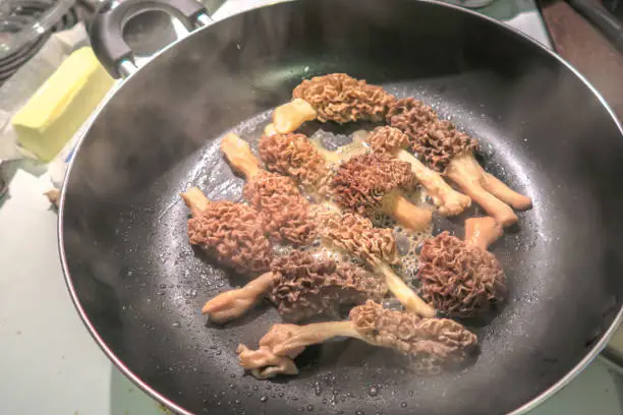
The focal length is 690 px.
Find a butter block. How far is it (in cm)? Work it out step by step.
Position in the image: (61, 104)
Edge pixels: (25, 149), (97, 59)
Apparent size = √((97 - 25)² + (149 - 59)²) = 115 px
True size ≈ 6.7 cm
Depth = focal length × true size / apparent size = 690 × 6.7 / 115 = 40.2 cm
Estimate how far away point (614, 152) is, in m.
0.34
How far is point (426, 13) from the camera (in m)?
0.40
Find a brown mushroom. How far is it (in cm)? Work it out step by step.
Position in the image: (369, 330)
Edge pixels: (236, 350), (474, 336)
Apparent size = √((474 - 236)² + (350 - 336)²) = 238 px
True size ≈ 10.9 cm
Depth = focal length × true size / apparent size = 690 × 10.9 / 238 = 31.6 cm
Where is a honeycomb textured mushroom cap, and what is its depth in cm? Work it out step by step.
Position in the image: (414, 336)
Edge pixels: (350, 315), (466, 352)
Apparent size = √((466 - 350)² + (352 - 315)²) = 122 px
True size ≈ 5.5 cm
Depth = focal length × true size / apparent size = 690 × 5.5 / 122 = 31.1 cm
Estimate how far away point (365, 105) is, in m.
0.39
